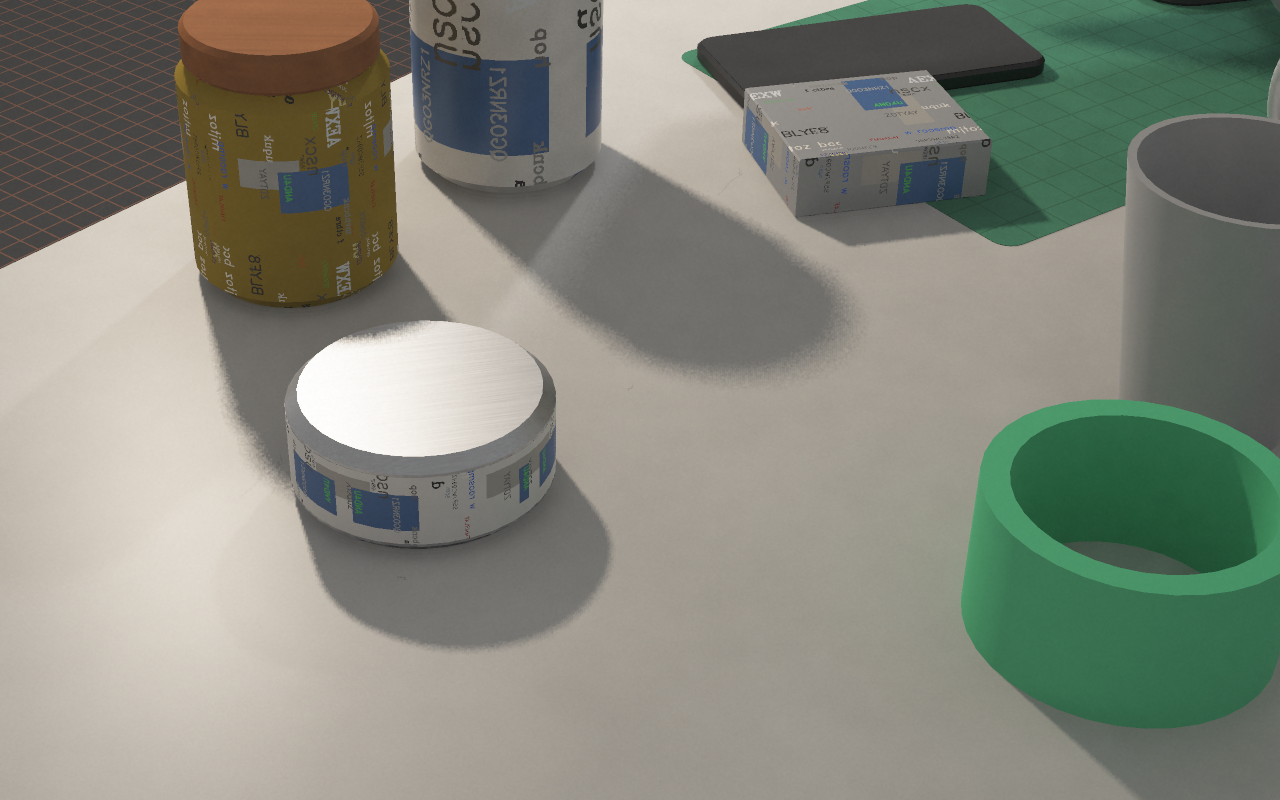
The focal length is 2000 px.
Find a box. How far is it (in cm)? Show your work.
Pixel: (864, 143)
Endpoints: (751, 154), (983, 131)
Size in the image = sqrt((983 - 751)**2 + (154 - 131)**2) = 233 px
Actual size ~ 9.5 cm
Distance = focal length * actual size / size in the image = 2000 * 9.5 / 233 = 81.5 cm
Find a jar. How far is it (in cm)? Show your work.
Pixel: (287, 148)
Endpoints: (184, 157), (393, 147)
Size in the image = sqrt((393 - 184)**2 + (157 - 147)**2) = 209 px
Actual size ~ 7.3 cm
Distance = focal length * actual size / size in the image = 2000 * 7.3 / 209 = 69.9 cm
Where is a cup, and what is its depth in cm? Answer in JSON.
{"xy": [1204, 270], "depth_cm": 61.8}
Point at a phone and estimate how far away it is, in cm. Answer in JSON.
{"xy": [875, 49], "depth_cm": 91.3}
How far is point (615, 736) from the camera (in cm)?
55.0
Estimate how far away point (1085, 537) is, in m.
0.63
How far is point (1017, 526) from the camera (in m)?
0.55
